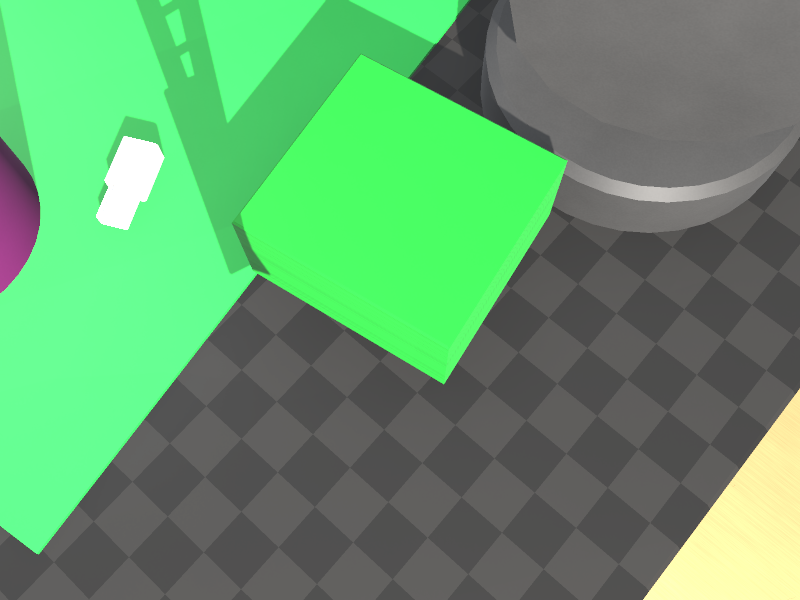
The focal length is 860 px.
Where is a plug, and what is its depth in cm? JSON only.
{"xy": [129, 181], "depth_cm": 34.9}
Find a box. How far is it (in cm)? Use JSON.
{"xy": [400, 214], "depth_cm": 30.6}
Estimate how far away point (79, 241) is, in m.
0.35
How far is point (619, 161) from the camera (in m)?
0.33
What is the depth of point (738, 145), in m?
0.33
